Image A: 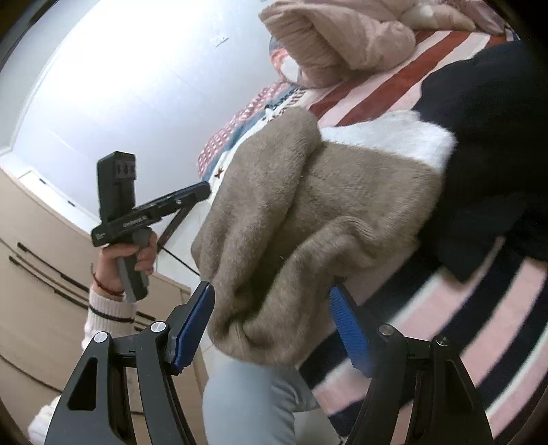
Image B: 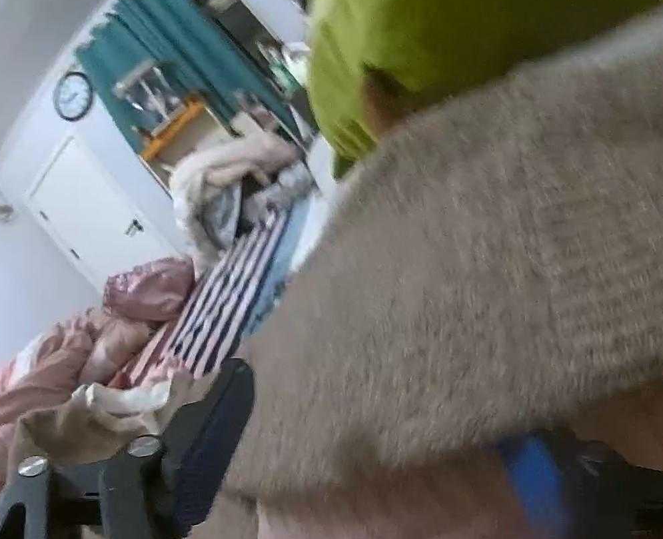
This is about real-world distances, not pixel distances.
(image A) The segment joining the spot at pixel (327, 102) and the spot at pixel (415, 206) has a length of 36.8 centimetres.
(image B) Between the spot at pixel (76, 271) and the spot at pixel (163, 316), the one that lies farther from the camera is the spot at pixel (76, 271).
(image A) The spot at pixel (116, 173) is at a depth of 20.8 centimetres.
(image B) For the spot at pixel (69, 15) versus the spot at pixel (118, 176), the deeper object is the spot at pixel (118, 176).
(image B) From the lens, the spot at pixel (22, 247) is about 290.9 centimetres away.
